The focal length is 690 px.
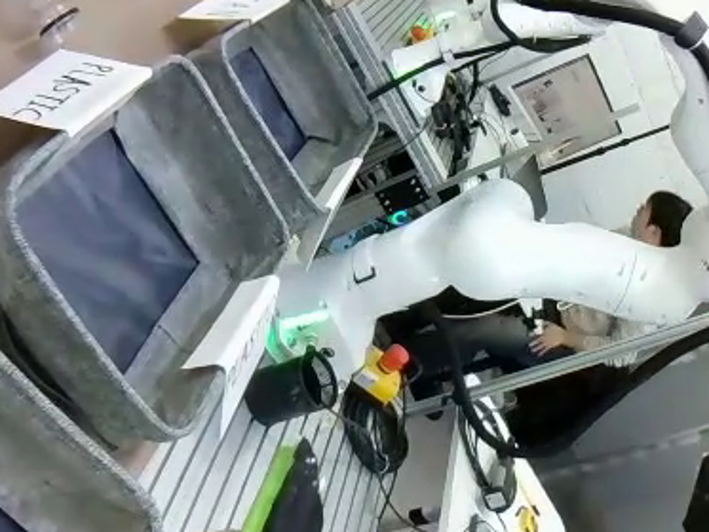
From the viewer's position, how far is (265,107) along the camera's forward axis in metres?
0.907

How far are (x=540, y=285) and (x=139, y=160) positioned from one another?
19.86 inches

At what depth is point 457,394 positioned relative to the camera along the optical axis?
1250 millimetres

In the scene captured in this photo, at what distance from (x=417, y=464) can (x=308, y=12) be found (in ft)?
2.540

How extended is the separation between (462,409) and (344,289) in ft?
1.362

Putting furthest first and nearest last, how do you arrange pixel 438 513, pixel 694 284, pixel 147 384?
pixel 438 513 → pixel 694 284 → pixel 147 384

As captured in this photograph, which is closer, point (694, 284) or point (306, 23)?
point (694, 284)

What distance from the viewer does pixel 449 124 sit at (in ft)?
6.986

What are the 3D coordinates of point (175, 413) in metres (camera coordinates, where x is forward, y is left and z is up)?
(0.519, 0.141, -0.112)

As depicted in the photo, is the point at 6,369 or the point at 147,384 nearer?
the point at 6,369

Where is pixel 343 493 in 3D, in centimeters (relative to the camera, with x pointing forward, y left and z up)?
(103.3, 2.4, -35.1)

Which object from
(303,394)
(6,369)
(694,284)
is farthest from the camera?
(303,394)

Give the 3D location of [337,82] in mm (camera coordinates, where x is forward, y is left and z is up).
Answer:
(946, 28, 257)

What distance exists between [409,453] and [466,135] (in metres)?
1.331

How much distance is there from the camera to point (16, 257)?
0.403 m

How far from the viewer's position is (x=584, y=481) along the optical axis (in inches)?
120.41

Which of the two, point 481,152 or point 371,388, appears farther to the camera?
point 481,152

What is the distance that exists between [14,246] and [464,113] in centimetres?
207.7

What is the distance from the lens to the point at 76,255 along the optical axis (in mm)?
544

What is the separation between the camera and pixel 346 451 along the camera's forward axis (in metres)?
1.083

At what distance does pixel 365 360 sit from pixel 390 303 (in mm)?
184

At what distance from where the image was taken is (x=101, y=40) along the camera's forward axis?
662 mm

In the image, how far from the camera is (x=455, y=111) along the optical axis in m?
2.217
